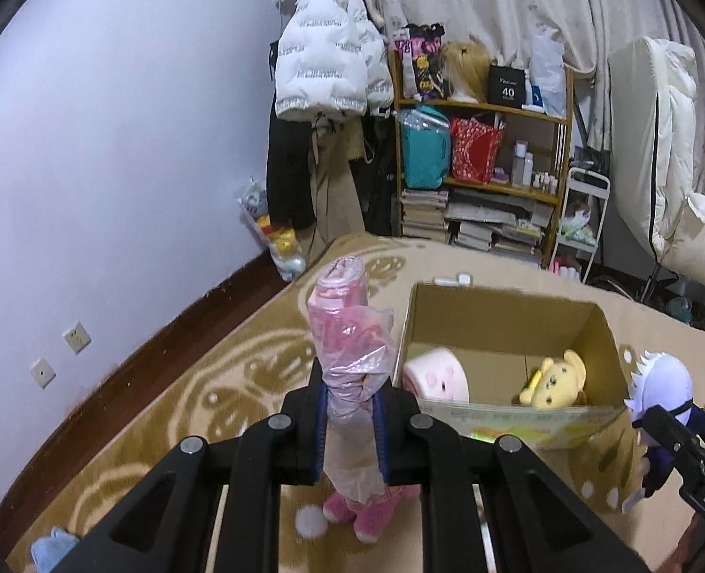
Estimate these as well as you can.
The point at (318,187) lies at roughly 44.3 inches from the camera.
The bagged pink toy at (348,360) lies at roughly 3.8 inches from the camera.
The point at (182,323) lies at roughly 41.0 inches from the camera.
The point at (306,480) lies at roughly 2.5 inches from the camera.
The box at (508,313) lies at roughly 12.0 inches from the camera.
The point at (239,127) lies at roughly 39.9 inches from the camera.
